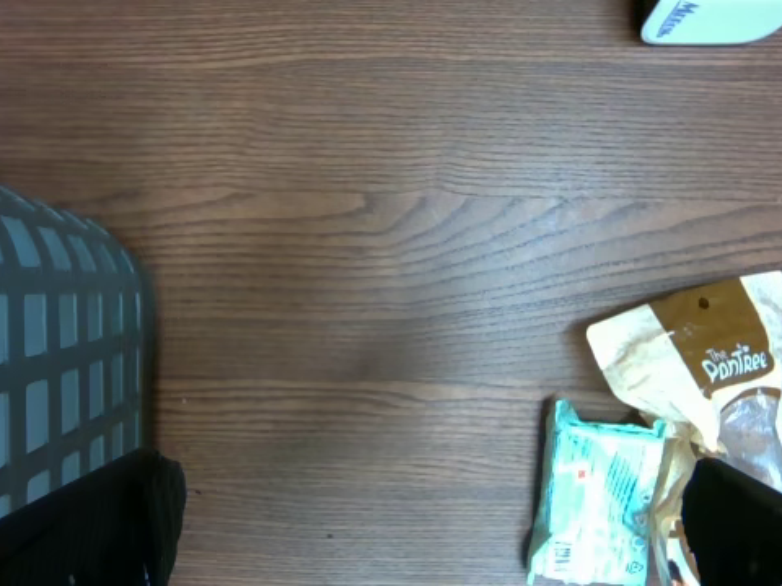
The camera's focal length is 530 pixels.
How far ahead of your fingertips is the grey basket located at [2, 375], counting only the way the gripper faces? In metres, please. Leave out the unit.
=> 0.080
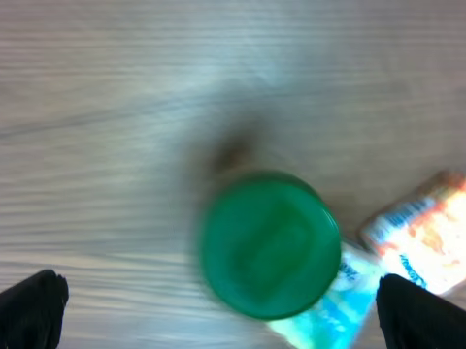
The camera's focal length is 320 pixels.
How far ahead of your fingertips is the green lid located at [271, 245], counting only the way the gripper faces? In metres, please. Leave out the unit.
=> 0.035
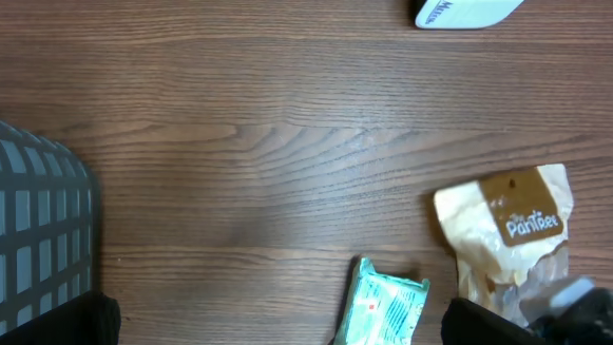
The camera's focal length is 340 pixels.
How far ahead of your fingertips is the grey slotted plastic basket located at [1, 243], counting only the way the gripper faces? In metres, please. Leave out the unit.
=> 0.079
